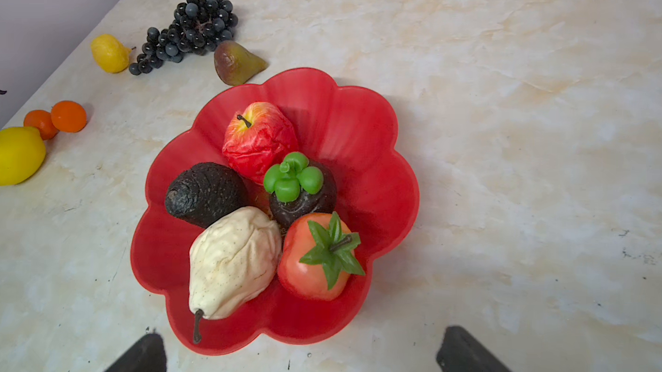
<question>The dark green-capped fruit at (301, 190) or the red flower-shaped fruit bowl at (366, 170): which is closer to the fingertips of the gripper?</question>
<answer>the dark green-capped fruit</answer>
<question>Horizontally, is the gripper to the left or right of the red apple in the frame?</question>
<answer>right</answer>
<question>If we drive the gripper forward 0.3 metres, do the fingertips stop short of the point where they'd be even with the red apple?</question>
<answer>no</answer>
